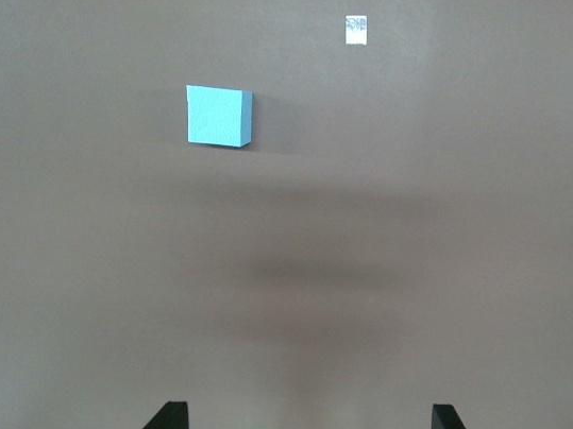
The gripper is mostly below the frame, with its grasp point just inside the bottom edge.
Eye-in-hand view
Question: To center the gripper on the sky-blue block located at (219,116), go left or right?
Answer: The answer is left.

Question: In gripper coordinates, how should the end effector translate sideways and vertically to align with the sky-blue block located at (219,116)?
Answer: Move 0.121 metres to the left and 0.191 metres up.

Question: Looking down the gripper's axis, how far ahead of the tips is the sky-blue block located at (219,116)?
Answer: 0.307 metres more.

